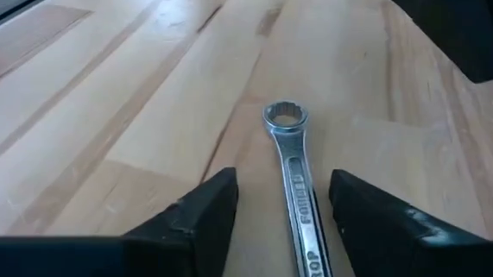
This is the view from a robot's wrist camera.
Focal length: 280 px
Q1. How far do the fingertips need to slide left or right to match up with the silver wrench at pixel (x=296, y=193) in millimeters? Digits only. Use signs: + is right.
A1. +3

